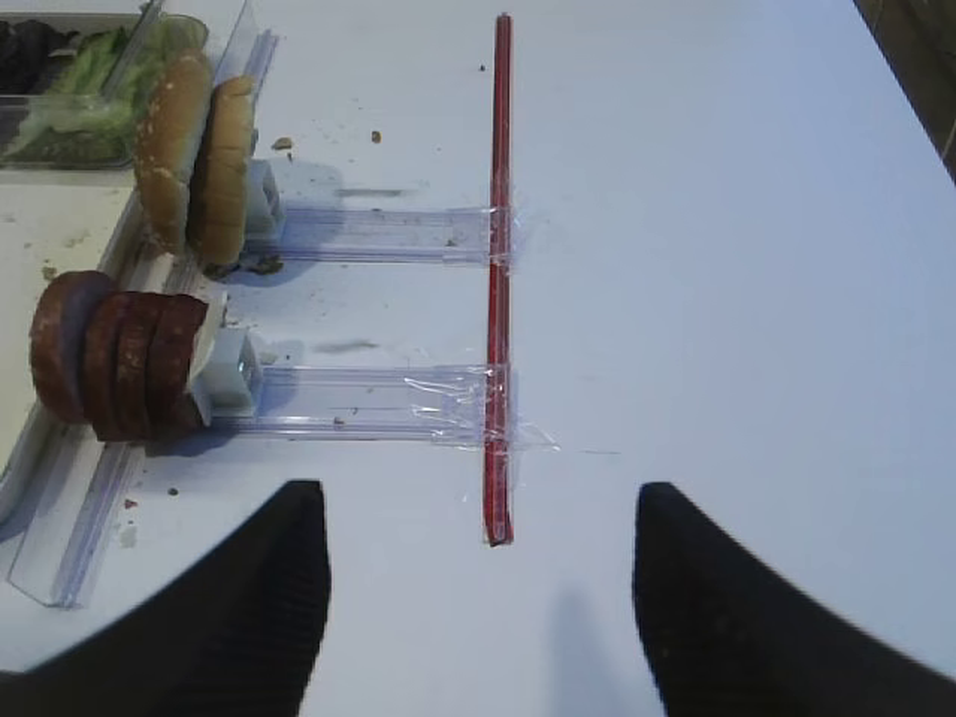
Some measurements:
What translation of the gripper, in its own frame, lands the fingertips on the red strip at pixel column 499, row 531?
right: 0.8 cm, down: 11.3 cm, forward: 15.3 cm
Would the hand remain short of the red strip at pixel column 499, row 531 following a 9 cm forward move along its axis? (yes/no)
yes
